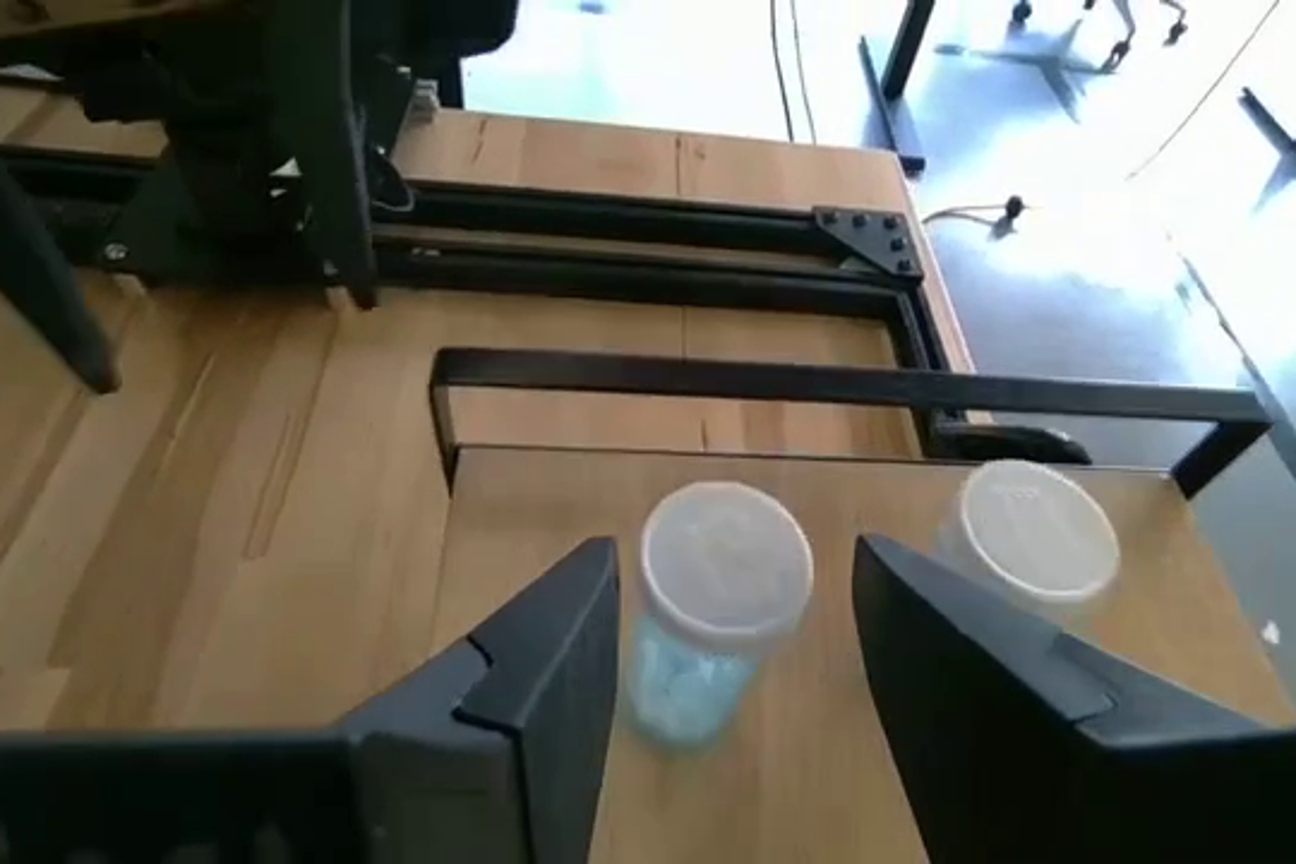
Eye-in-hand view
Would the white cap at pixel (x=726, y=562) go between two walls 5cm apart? yes
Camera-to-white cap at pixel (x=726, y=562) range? 11.4cm
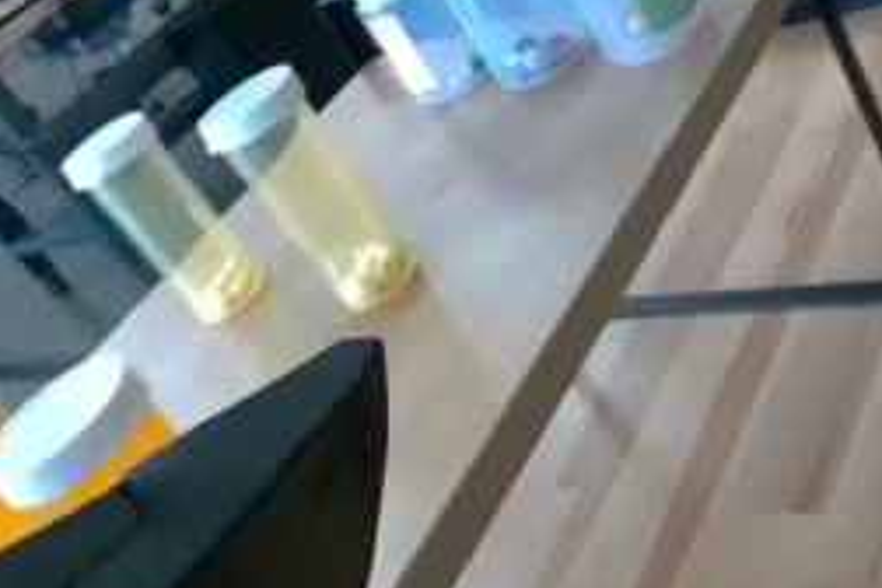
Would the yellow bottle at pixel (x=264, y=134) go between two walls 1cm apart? no
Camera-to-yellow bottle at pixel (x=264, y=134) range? 27.4cm
